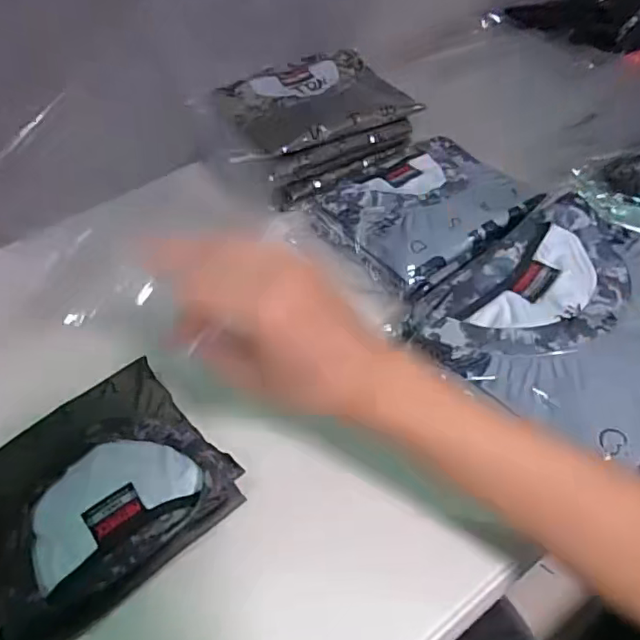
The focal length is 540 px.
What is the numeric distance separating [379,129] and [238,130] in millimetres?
161

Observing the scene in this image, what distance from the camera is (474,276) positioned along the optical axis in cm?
48.6

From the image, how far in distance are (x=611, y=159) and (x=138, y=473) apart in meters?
0.524

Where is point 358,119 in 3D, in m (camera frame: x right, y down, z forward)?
(0.043, -0.222, 0.603)

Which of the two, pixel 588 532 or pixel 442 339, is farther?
pixel 442 339

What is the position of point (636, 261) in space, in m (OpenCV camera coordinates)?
(0.270, -0.050, 0.464)

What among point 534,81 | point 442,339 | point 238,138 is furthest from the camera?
point 534,81

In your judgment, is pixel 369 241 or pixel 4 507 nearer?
pixel 4 507

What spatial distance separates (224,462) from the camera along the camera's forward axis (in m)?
0.414

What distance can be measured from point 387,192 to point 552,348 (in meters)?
0.254

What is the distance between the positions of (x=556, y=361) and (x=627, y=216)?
187mm

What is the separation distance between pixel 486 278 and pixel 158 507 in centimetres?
32.5

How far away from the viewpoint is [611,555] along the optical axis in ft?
0.968

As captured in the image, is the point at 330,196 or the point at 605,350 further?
the point at 330,196

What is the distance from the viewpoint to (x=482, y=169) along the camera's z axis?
0.632m

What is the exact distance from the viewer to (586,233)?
0.490 meters

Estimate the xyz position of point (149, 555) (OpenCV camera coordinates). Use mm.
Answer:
(-118, 163, 377)

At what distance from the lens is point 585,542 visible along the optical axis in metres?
0.301

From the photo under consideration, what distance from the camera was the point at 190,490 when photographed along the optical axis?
401mm

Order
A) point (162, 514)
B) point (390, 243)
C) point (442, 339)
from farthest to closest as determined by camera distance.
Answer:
1. point (390, 243)
2. point (442, 339)
3. point (162, 514)

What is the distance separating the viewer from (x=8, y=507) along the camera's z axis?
15.54 inches

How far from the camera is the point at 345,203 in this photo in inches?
23.17

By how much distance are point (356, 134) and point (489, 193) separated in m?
0.160
